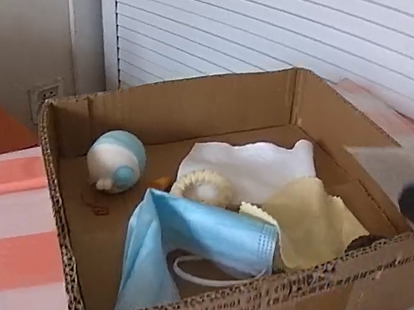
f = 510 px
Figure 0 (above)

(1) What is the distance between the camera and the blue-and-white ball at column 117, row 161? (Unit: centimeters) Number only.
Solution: 37.7
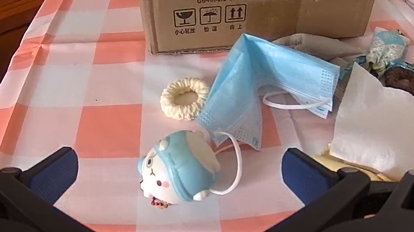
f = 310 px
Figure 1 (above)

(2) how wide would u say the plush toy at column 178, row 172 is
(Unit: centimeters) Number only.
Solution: 5.1
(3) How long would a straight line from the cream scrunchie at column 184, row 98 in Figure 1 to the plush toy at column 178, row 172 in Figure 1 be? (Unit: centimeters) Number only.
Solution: 10.0
